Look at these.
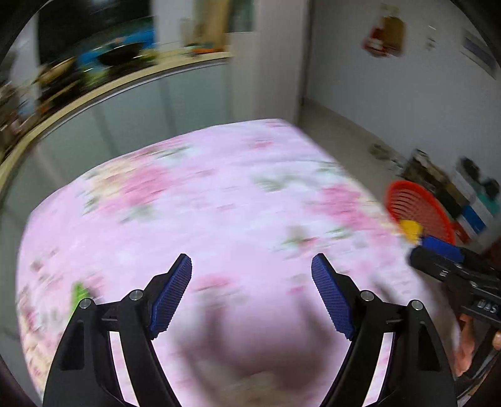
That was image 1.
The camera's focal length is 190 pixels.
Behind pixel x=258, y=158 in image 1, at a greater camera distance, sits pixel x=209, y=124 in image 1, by 0.80 metres.
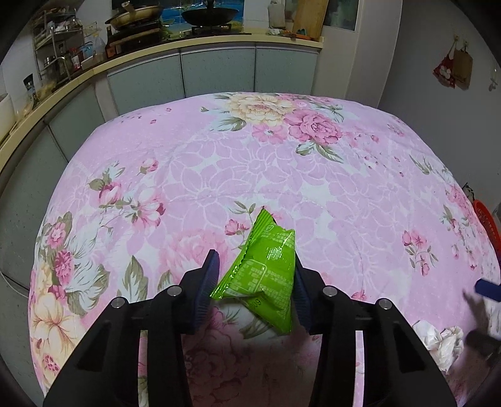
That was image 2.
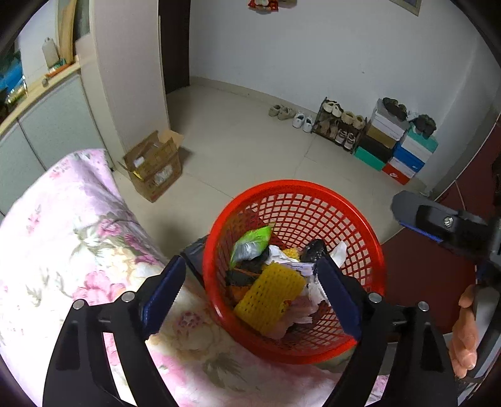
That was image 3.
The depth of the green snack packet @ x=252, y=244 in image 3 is 0.23 metres.
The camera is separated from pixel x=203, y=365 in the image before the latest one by 0.08 metres.
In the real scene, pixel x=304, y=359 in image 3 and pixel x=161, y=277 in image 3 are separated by 0.14 metres, point to point.
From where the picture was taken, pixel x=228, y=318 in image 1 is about 0.16 metres away.
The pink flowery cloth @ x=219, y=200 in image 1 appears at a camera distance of 0.25 metres.
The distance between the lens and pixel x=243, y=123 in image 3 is 1.44 metres.
